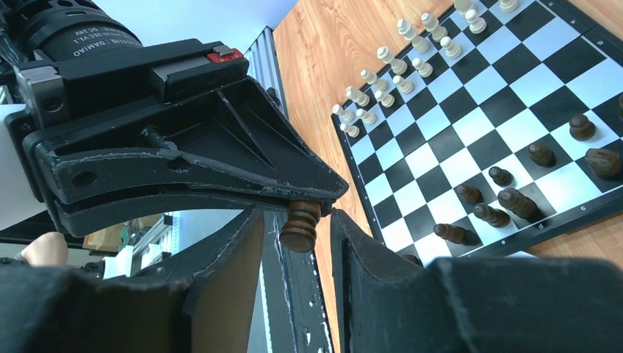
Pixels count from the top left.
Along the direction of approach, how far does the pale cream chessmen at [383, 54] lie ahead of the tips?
27.6 cm
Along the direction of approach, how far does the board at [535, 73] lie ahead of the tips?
18.0 cm
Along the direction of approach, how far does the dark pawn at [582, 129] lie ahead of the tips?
10.0 cm
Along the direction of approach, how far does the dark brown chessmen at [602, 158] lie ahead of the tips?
6.5 cm
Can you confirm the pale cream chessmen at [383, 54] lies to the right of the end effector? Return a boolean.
true
